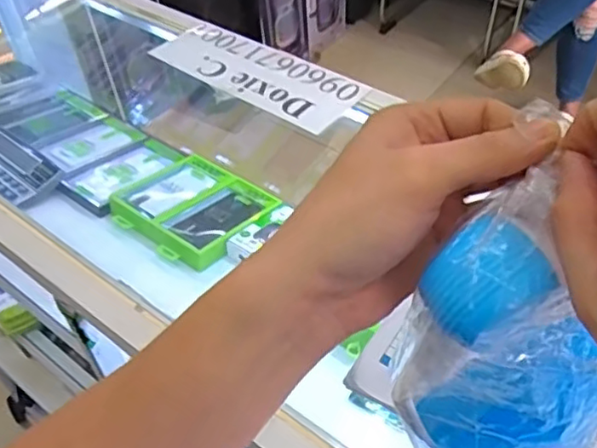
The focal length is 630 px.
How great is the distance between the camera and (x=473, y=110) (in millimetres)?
276

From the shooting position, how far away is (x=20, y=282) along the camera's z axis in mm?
1027

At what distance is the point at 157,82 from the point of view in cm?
131.9

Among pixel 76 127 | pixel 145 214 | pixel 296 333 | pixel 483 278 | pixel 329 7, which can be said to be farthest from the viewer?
pixel 329 7

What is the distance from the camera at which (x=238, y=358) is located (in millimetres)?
267

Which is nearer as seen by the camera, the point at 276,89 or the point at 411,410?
the point at 411,410

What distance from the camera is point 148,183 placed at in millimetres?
1021

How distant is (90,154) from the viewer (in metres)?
1.102

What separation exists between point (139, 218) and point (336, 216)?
2.454ft

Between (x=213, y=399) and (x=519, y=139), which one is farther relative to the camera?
(x=213, y=399)

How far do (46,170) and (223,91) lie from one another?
40.6 centimetres

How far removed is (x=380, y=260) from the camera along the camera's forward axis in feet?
0.812

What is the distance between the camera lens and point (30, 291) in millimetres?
1040

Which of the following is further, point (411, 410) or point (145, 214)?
point (145, 214)

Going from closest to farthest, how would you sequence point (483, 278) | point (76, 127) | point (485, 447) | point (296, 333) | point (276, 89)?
point (483, 278) → point (296, 333) → point (485, 447) → point (276, 89) → point (76, 127)

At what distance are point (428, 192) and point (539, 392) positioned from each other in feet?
0.361

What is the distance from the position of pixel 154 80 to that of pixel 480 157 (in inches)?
46.15

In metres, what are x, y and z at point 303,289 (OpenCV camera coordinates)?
(0.002, 0.026, 0.253)

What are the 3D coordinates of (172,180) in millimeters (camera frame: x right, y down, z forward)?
(-204, -71, 1031)

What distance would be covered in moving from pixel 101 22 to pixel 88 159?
1.035ft

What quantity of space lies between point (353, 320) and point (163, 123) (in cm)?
97.3

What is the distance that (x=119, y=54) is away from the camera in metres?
1.267

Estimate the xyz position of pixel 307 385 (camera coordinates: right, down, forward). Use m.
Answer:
(0.010, 0.192, 0.754)
